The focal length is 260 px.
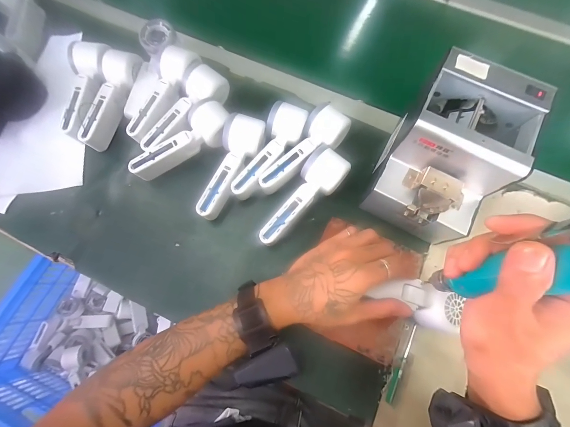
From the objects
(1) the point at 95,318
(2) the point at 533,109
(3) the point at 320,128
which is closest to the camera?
(2) the point at 533,109

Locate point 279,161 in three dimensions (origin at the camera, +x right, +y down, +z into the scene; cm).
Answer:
(-0.9, -7.6, 37.9)

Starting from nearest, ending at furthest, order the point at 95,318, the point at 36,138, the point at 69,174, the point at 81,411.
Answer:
1. the point at 81,411
2. the point at 36,138
3. the point at 69,174
4. the point at 95,318

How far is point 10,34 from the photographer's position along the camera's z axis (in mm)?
418

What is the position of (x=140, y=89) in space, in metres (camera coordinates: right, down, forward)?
(-0.237, -0.204, 0.427)

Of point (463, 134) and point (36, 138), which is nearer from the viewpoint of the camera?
point (463, 134)

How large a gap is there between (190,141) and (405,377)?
1.424 feet

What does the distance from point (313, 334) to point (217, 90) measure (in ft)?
1.260

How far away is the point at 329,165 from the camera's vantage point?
0.358 m

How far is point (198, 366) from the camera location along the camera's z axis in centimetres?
27.0

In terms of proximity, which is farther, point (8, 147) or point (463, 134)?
point (8, 147)

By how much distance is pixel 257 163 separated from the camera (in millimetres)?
375

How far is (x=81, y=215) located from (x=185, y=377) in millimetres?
279

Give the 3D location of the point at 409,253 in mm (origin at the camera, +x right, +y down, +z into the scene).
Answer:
(162, 53, 341)

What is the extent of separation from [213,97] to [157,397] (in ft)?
1.271

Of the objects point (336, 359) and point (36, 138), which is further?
point (36, 138)

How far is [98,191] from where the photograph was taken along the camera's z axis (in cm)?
39.5

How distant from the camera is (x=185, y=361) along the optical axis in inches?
10.56

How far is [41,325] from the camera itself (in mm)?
718

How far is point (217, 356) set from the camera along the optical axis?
27.4 centimetres

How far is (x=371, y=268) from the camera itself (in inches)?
10.65

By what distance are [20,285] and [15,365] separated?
10.78 inches

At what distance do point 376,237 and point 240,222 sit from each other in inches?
8.09
